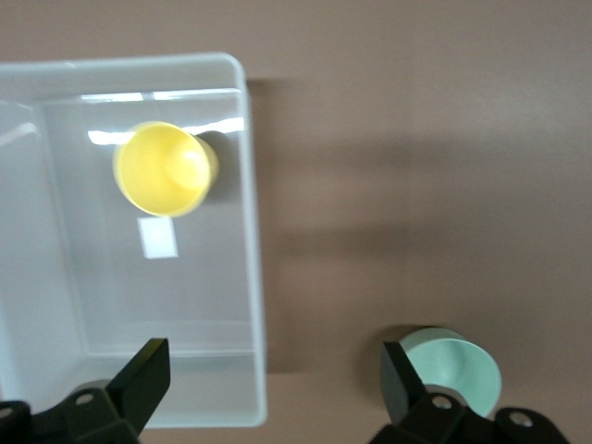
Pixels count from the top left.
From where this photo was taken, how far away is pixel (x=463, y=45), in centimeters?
I'd estimate 34.7 centimeters.
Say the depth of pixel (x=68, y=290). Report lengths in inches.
It's about 16.1 inches away.
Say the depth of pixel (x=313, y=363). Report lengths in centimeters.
42.8 centimeters or so.
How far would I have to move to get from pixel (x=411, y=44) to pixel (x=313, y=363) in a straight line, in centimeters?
They're about 36.3 centimeters apart.
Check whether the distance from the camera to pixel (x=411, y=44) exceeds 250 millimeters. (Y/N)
Y
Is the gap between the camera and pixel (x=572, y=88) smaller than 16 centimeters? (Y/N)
N
